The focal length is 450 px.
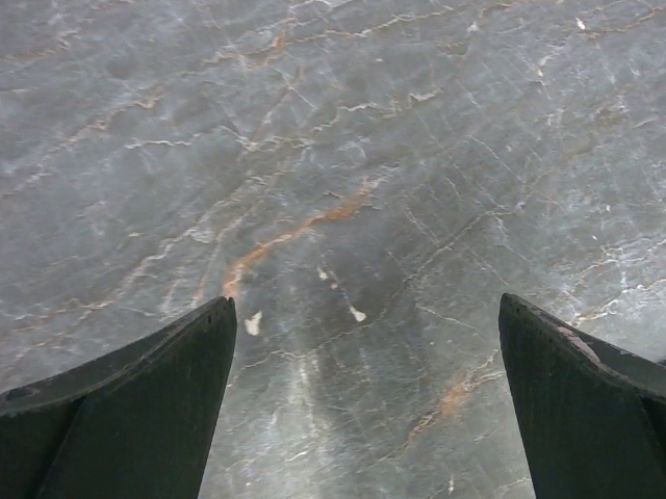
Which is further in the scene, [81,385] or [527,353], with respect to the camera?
[527,353]

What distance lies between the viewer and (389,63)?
0.706ft

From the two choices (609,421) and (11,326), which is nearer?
(609,421)

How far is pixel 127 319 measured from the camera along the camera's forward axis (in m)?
0.213

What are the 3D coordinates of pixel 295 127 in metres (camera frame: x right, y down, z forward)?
(-0.017, -0.058, 0.216)

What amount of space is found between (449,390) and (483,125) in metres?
0.125

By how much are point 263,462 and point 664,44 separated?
0.274m

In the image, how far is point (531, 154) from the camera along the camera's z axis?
205 mm

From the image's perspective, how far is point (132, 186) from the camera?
219 mm

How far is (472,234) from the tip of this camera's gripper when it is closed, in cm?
8.1

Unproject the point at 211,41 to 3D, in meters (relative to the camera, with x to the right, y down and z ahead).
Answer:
(-0.058, -0.101, 0.223)

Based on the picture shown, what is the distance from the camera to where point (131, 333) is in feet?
0.695

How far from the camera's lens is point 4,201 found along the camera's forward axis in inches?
8.78

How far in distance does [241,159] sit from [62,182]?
85 mm

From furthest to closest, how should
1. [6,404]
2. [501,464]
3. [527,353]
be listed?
[501,464]
[527,353]
[6,404]

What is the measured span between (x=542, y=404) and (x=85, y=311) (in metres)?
0.197

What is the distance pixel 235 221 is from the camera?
213mm

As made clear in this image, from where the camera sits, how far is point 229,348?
0.477ft

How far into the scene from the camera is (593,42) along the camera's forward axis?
20.8 centimetres

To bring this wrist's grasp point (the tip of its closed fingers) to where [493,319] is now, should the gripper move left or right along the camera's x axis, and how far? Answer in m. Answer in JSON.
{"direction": "right", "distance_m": 0.062}

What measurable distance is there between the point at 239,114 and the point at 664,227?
0.680ft

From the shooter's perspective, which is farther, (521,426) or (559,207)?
(559,207)

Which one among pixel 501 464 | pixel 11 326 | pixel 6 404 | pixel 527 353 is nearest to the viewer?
pixel 6 404

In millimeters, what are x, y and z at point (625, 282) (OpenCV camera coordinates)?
(135, 15, 196)

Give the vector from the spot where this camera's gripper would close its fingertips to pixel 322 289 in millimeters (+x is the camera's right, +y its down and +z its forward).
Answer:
(-16, -1, 58)

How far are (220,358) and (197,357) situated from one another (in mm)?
18

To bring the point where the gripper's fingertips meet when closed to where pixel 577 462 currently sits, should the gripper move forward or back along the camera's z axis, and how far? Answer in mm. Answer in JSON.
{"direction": "back", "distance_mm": 59}
